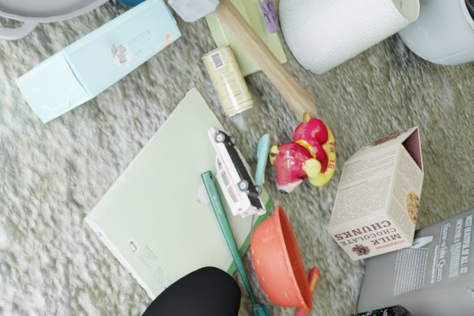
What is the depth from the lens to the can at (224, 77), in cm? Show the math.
Edges: (214, 49), (241, 113)
True span across the line of sight: about 8.4 cm
Apparent span = sqrt((241 - 214)^2 + (113 - 49)^2) = 69 px
Focal length: about 790 px
Distance from the camera = focal length * true span / apparent span = 790 * 8.4 / 69 = 96.2 cm
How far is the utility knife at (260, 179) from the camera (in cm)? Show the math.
Edges: (264, 134), (257, 224)
True span across the line of sight: about 11.0 cm
Apparent span = sqrt((264 - 257)^2 + (224 - 134)^2) = 90 px
Distance from the camera = focal length * true span / apparent span = 790 * 11.0 / 90 = 96.6 cm
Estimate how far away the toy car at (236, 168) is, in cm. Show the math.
Edges: (217, 128), (250, 216)
True span across the line of sight: about 10.8 cm
Apparent span = sqrt((250 - 217)^2 + (216 - 128)^2) = 94 px
Distance from the camera = focal length * true span / apparent span = 790 * 10.8 / 94 = 90.8 cm
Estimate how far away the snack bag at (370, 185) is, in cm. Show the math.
Edges: (388, 136), (367, 258)
True span across the line of sight: about 17.8 cm
Apparent span = sqrt((388 - 367)^2 + (258 - 136)^2) = 124 px
Distance from the camera = focal length * true span / apparent span = 790 * 17.8 / 124 = 113.4 cm
